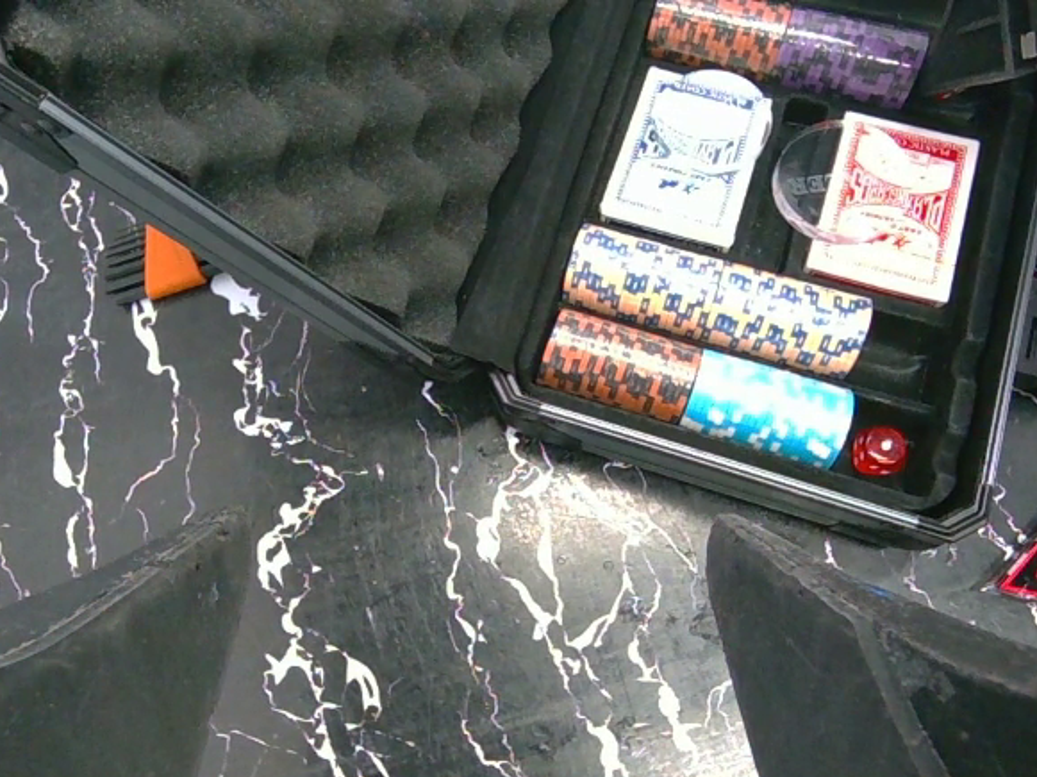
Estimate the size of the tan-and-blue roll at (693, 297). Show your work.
Actual span ~ 13.5 cm
Edge pixels: (569, 264), (864, 343)
Apparent span = sqrt((864 - 569)**2 + (343 - 264)**2) = 305 px
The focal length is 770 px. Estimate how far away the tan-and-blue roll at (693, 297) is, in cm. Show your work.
Depth = focal length * actual span / apparent span = 770 * 13.5 / 305 = 34.1 cm
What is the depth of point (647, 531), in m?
0.368
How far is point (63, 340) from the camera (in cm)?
41.7
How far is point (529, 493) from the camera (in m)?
0.377
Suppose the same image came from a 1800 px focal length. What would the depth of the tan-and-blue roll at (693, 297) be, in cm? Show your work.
Depth = focal length * actual span / apparent span = 1800 * 13.5 / 305 = 79.7 cm
